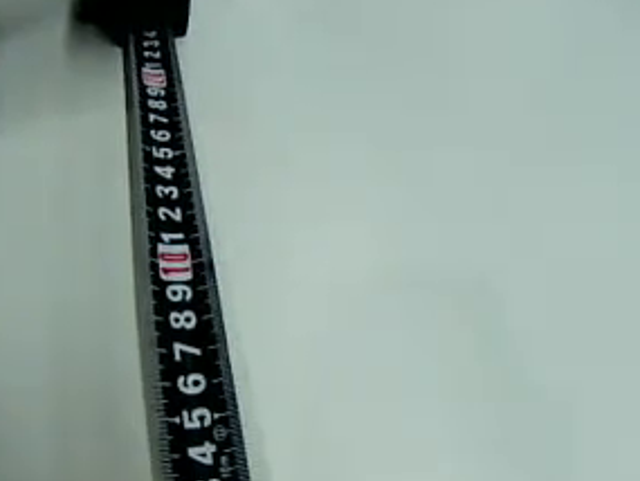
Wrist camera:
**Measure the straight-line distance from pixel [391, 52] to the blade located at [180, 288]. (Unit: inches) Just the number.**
7.0

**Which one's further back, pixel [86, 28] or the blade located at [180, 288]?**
pixel [86, 28]

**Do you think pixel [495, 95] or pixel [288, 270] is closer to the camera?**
pixel [288, 270]

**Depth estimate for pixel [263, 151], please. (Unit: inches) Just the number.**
7.4

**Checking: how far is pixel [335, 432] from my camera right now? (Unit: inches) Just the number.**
5.3

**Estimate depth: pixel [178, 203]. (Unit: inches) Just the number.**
6.1

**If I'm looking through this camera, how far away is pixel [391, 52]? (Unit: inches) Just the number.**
9.5

